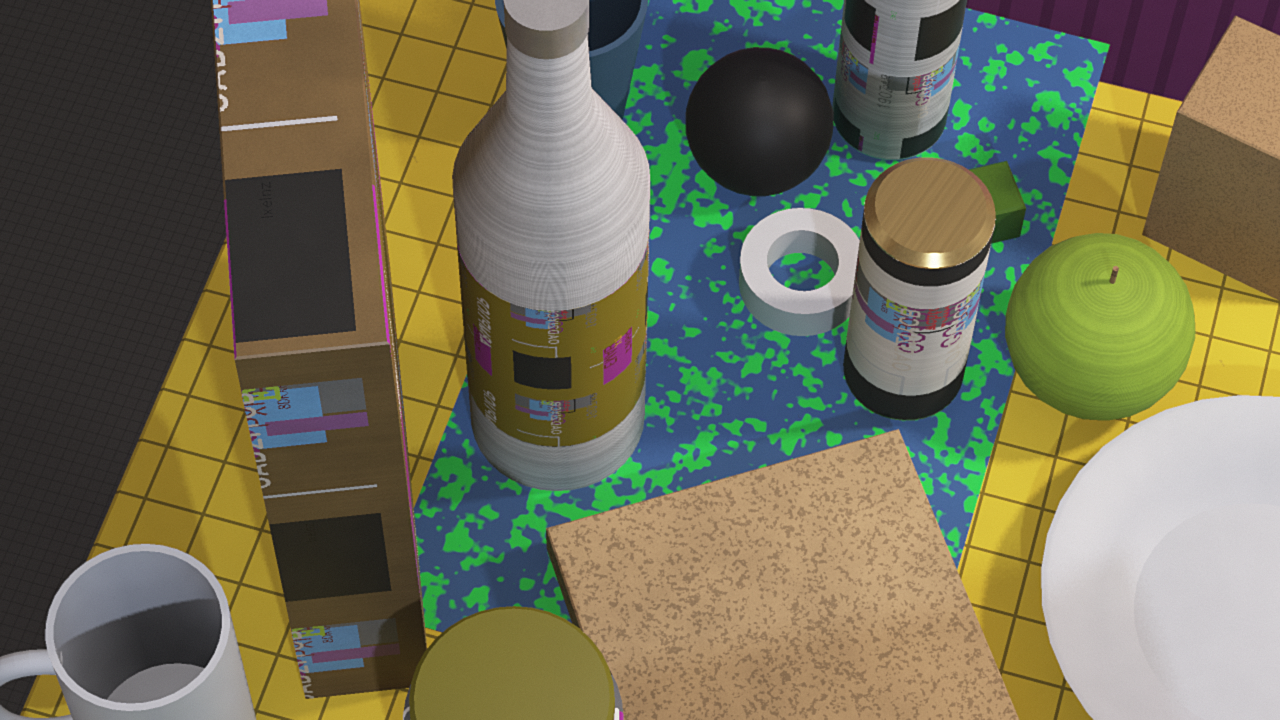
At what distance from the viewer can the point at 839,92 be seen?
4.529 feet

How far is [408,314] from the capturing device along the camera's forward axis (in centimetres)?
135.6

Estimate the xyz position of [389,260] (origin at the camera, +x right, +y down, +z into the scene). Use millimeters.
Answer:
(-112, -44, 1361)

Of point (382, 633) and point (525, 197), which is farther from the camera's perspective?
point (382, 633)

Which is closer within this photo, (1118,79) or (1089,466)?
(1089,466)

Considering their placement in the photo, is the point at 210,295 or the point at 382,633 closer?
the point at 382,633

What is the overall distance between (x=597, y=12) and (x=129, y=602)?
14.16 inches

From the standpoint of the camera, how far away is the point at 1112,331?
1.273 metres

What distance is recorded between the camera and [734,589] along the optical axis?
4.155 feet

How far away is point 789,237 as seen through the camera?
4.466 ft

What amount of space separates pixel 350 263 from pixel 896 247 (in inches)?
10.64

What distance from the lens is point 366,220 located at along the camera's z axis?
1.048 m

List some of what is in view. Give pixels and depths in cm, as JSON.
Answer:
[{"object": "ball", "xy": [759, 121], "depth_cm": 133.6}]

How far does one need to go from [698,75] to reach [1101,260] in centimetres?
23.4

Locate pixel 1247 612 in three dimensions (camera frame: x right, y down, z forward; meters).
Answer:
(0.255, 0.106, 1.282)

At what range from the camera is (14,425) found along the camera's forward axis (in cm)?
225.1

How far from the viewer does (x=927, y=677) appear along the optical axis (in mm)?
1247

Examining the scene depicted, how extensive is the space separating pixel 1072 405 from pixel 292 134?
394 millimetres
